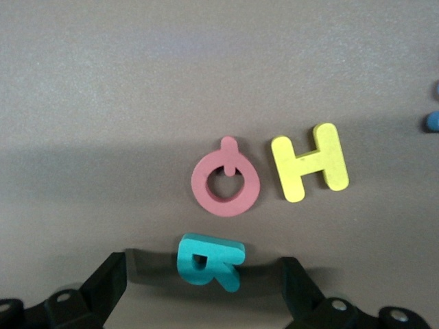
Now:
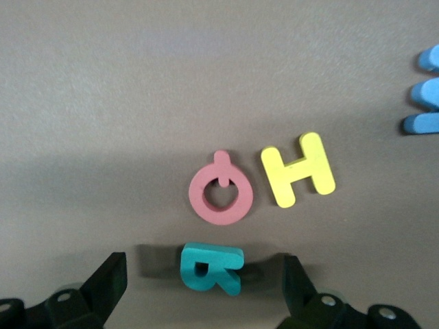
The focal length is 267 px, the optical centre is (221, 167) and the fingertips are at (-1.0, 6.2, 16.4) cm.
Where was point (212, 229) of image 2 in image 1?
[213, 221]
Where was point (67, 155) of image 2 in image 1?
[64, 146]
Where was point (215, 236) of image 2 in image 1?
[215, 229]
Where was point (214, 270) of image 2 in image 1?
[213, 264]
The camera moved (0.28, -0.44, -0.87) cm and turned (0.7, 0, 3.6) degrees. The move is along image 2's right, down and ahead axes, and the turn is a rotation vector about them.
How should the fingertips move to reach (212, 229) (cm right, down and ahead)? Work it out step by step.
Same point in image 1: (213, 221)
Lens distortion: small
Without the rotation = (213, 221) rotated by (-0.7, 0, -3.6) degrees = (216, 225)
Disparity in x = 216 - 212 = 4 px, too small to triangulate
Depth ≈ 14.5 cm
Right of the camera = (x - centre x) · depth / focal length = (212 - 221) · 14.5 / 267 = -0.5 cm
Down from the camera = (y - centre y) · depth / focal length = (229 - 167) · 14.5 / 267 = 3.4 cm
Offset = (right, down, depth) - fingertips = (-0.5, 3.4, 14.5) - (-1.0, 6.2, 16.4) = (0.5, -2.8, -1.9) cm
Between the fingers? no
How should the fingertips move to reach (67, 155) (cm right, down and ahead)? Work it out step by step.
Same point in image 1: (64, 146)
Lens distortion: small
Without the rotation = (64, 146) rotated by (-0.7, 0, -3.6) degrees = (63, 159)
Disparity in x = 63 - 67 = -4 px, too small to triangulate
Depth ≈ 14.4 cm
Right of the camera = (x - centre x) · depth / focal length = (67 - 221) · 14.4 / 267 = -8.3 cm
Down from the camera = (y - centre y) · depth / focal length = (155 - 167) · 14.4 / 267 = -0.6 cm
Offset = (right, down, depth) - fingertips = (-8.3, -0.6, 14.4) - (-1.0, 6.2, 16.4) = (-7.3, -6.8, -2.0) cm
Between the fingers? no
